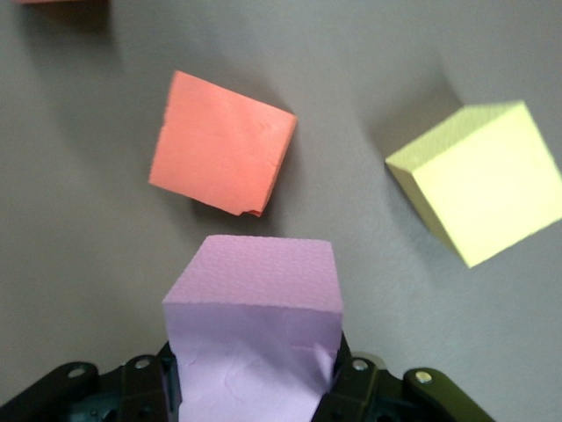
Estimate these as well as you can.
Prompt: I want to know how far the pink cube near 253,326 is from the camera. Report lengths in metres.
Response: approximately 0.111 m

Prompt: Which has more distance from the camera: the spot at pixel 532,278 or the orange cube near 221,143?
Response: the spot at pixel 532,278

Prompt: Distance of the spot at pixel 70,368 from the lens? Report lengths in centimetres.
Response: approximately 10.6 cm

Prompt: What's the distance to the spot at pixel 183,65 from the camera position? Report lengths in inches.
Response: approximately 8.5 in

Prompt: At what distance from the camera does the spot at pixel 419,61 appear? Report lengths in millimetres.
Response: approximately 210 mm

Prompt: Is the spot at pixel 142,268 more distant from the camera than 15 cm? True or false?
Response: true

